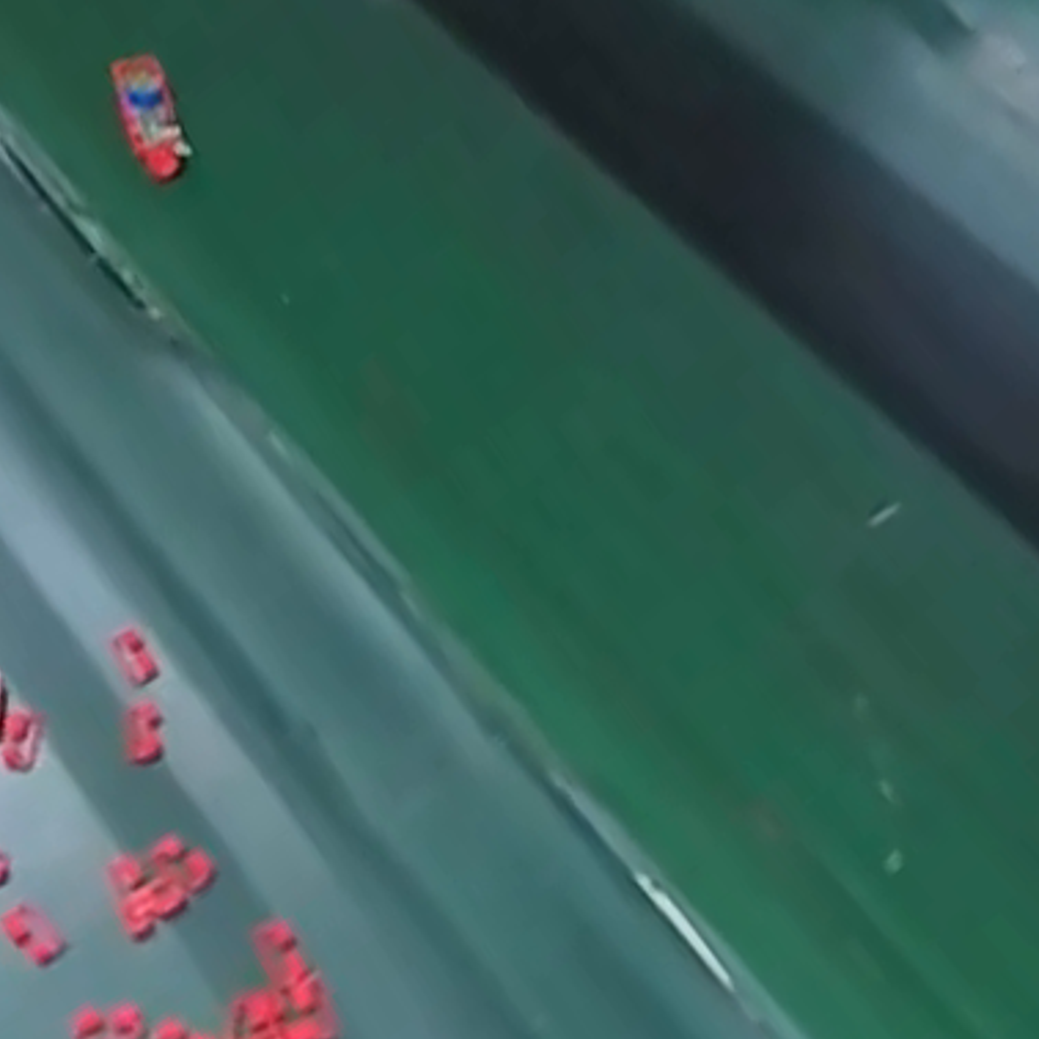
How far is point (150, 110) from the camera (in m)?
0.525
